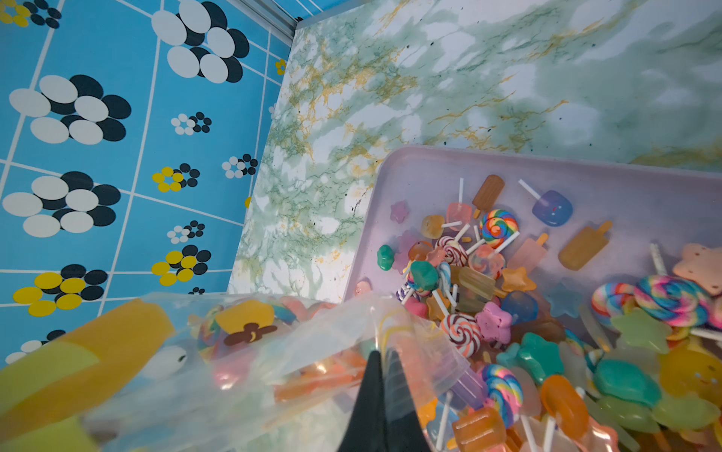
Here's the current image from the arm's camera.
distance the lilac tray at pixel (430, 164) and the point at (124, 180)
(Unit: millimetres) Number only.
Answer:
533
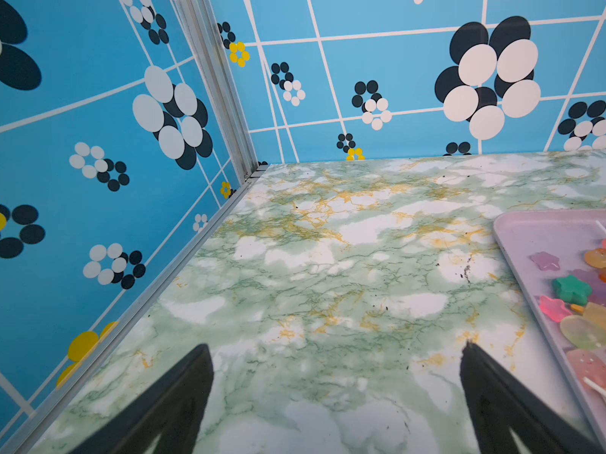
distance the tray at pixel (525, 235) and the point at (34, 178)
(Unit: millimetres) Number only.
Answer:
484
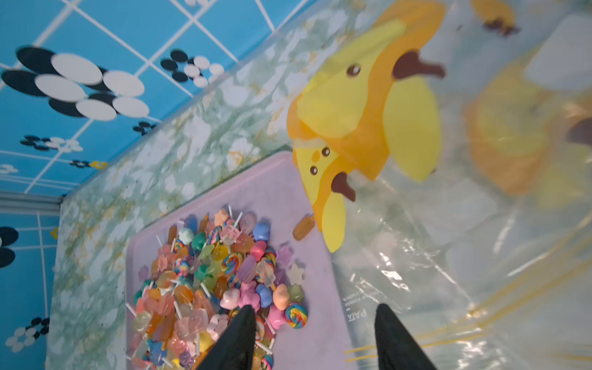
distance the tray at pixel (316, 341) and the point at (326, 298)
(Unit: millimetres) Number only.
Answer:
41
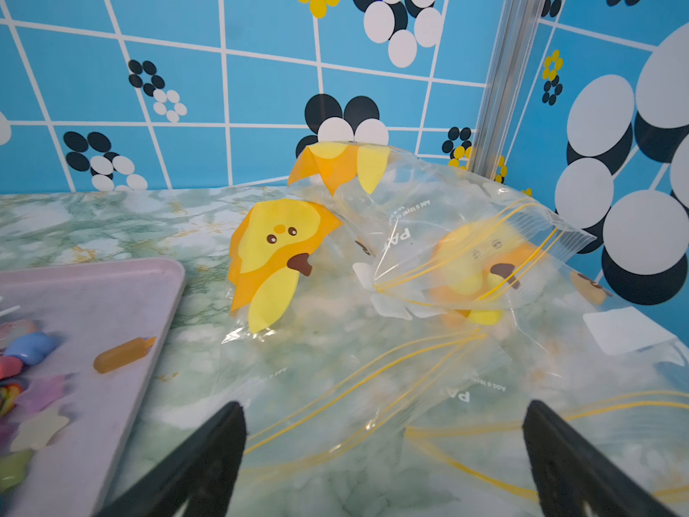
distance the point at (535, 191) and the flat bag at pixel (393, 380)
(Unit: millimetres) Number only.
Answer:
364
